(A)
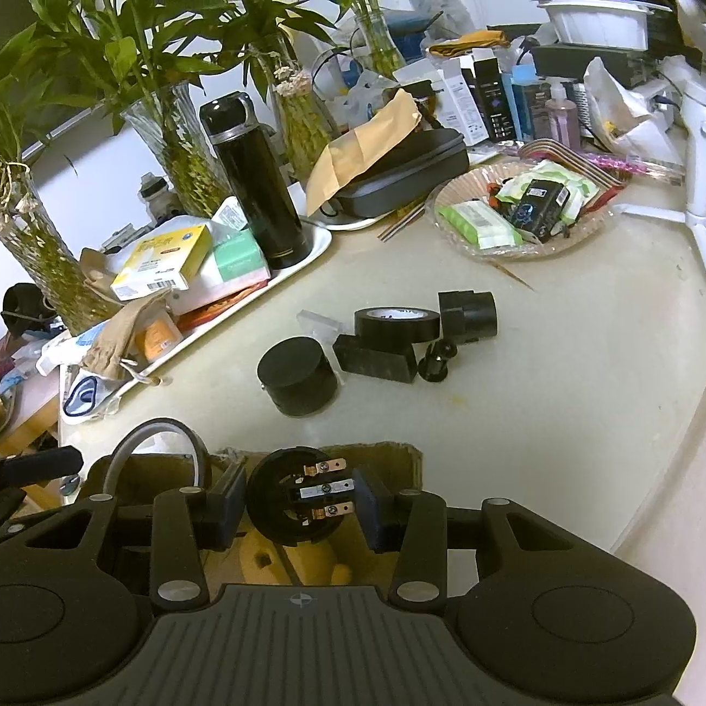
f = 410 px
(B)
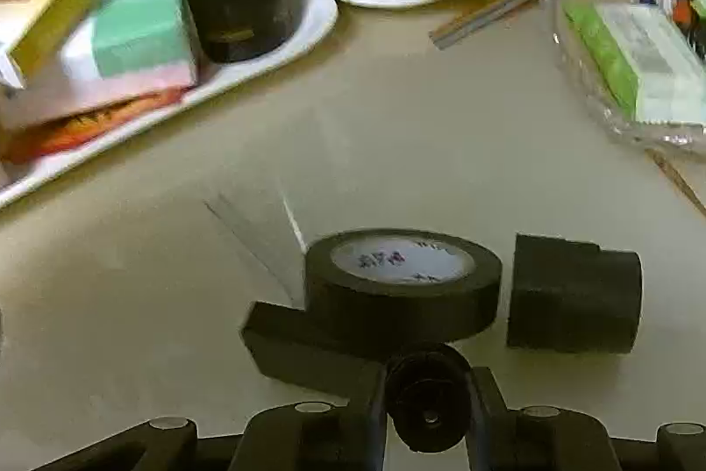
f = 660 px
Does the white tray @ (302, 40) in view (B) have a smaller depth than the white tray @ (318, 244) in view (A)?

yes

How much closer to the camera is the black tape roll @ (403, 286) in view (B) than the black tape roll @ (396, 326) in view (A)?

9.6 cm

